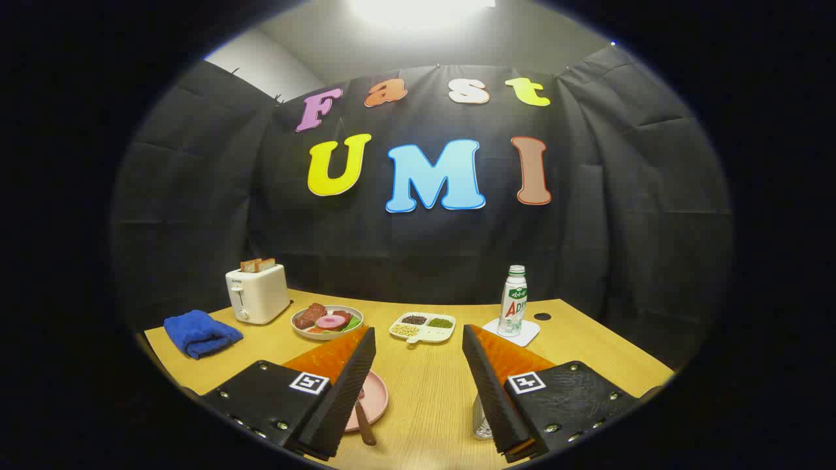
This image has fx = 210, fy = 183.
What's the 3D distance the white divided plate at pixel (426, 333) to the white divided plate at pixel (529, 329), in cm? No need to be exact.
28 cm
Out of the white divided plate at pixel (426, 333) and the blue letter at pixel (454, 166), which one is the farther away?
The blue letter
